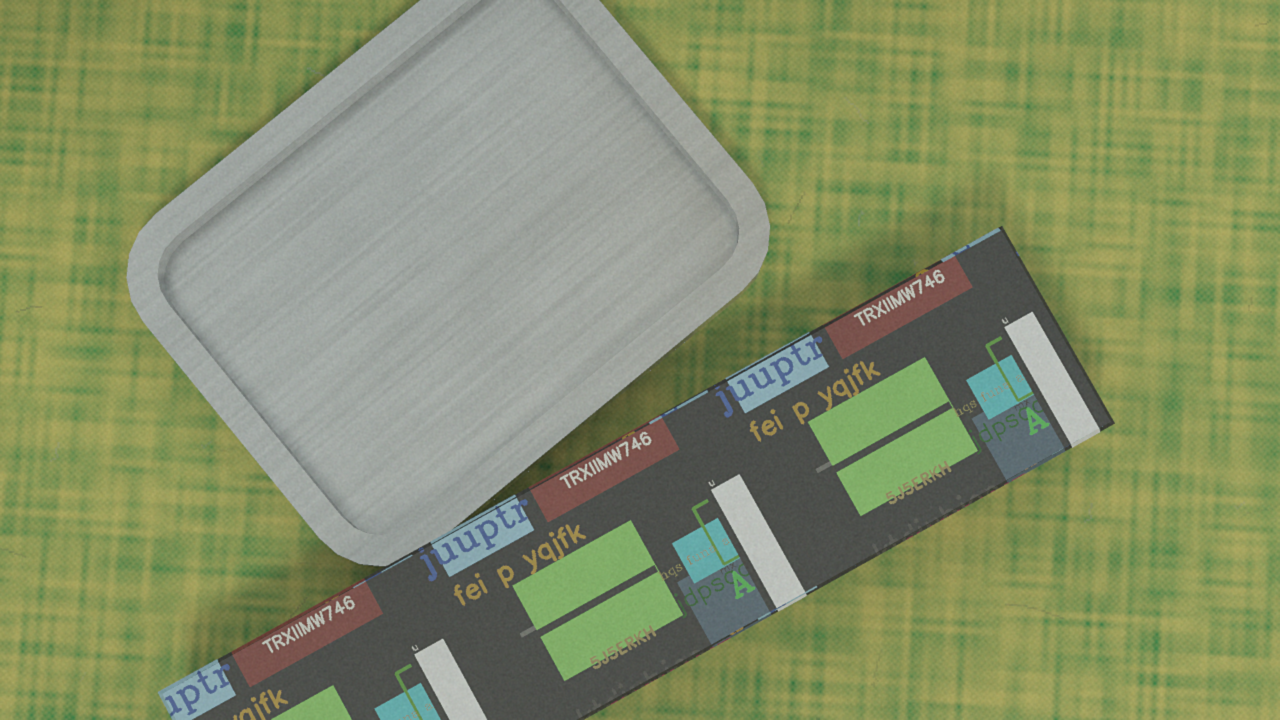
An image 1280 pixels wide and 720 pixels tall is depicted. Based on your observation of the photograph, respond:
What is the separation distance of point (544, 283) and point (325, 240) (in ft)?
0.16

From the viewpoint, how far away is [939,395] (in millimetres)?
554

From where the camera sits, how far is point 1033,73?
1.960ft

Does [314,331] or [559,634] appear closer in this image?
[559,634]

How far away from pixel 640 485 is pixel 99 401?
126 millimetres

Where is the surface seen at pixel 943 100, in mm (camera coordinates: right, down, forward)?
(68, -58, 597)

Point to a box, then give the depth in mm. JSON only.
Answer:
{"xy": [691, 517], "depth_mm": 552}

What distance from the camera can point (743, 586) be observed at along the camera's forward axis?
551 mm

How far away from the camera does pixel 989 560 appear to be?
0.59 metres

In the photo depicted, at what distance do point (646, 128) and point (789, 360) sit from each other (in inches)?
2.78

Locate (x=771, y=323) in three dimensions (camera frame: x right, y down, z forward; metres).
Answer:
(0.029, -0.008, 0.592)

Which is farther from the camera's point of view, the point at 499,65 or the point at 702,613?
the point at 499,65

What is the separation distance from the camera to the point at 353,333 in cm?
58.9

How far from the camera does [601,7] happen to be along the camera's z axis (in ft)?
1.93

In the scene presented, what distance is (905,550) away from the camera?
0.59 m

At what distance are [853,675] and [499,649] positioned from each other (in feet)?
0.28

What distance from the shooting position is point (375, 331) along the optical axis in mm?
589
